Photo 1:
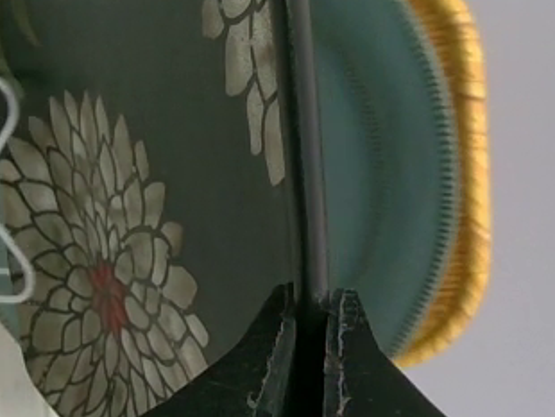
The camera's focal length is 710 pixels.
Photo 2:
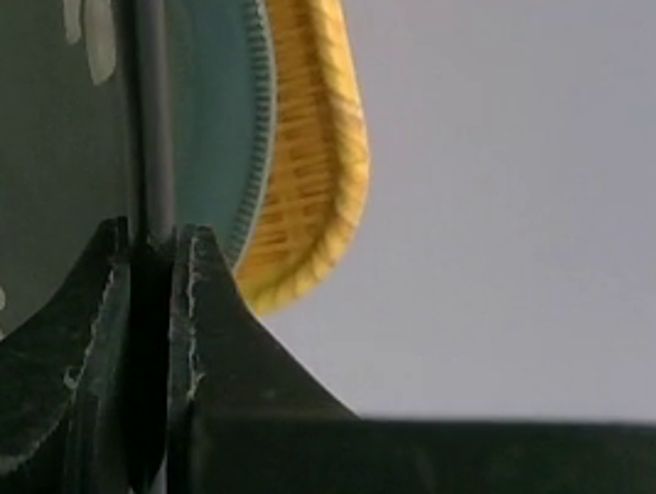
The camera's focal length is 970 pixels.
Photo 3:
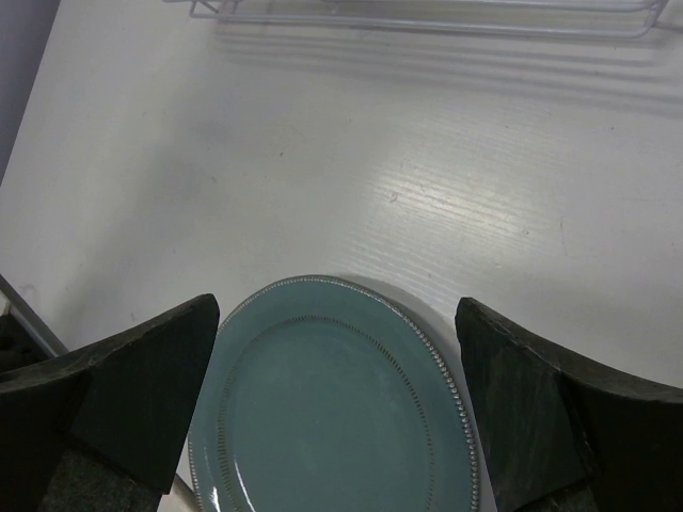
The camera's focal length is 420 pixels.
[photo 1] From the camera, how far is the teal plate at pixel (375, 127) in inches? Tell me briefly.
Somewhere near 9.7 inches.
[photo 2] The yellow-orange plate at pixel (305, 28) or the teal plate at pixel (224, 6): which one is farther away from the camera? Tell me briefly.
the yellow-orange plate
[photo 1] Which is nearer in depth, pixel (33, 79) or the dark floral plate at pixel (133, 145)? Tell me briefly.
The dark floral plate at pixel (133, 145) is the nearer one.
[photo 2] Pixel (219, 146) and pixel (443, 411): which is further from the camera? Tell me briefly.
Looks like pixel (443, 411).
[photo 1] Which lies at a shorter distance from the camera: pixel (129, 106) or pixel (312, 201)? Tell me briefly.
Should be pixel (312, 201).
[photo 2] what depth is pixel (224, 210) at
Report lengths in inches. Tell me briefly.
Looks like 10.2 inches.
